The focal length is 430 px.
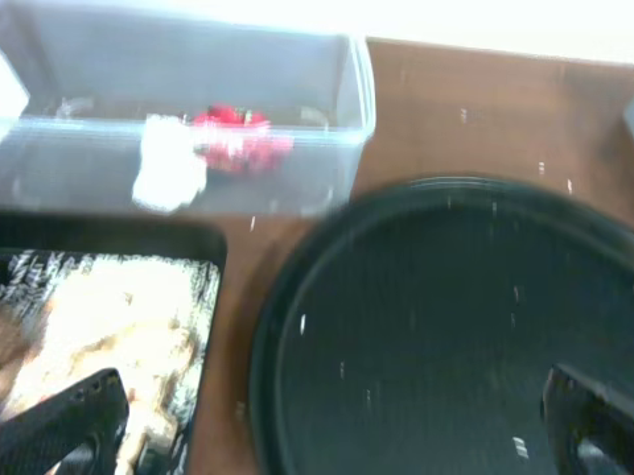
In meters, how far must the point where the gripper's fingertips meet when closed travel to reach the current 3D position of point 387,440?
0.189

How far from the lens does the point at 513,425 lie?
0.872 feet

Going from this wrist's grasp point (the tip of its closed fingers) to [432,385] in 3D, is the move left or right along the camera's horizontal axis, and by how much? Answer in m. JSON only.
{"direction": "right", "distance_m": 0.073}

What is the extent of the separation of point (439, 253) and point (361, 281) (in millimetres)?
72

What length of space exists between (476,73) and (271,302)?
0.425m

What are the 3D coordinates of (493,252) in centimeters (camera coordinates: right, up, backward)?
(14.8, -1.3, -35.1)

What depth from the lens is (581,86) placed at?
539mm

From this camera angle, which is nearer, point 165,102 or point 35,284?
point 35,284

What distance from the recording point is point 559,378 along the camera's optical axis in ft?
0.290

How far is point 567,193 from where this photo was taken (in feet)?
1.345

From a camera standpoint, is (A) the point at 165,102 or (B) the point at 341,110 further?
(A) the point at 165,102

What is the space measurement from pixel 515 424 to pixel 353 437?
0.106 metres

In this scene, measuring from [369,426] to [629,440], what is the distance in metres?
0.214

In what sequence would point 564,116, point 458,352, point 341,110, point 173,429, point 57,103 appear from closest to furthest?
1. point 173,429
2. point 458,352
3. point 341,110
4. point 57,103
5. point 564,116

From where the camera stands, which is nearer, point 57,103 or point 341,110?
point 341,110

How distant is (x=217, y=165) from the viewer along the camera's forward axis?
0.311m

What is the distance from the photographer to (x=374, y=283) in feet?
1.068

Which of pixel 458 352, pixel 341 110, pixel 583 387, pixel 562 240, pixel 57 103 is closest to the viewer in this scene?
pixel 583 387

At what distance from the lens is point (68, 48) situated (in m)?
0.415

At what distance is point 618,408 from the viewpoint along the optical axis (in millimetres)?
70

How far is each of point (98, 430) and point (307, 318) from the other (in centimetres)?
22.0

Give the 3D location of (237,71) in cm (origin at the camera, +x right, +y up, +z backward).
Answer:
(-8.0, 16.6, -43.4)

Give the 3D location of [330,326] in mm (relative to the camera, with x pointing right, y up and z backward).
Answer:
(10, -63, -302)

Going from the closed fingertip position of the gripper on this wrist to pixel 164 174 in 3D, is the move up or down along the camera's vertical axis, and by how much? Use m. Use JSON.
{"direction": "up", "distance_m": 0.080}

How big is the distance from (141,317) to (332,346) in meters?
0.127

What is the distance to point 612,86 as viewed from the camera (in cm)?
54.5

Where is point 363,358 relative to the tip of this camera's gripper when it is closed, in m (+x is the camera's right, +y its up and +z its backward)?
(0.028, -0.048, -0.193)
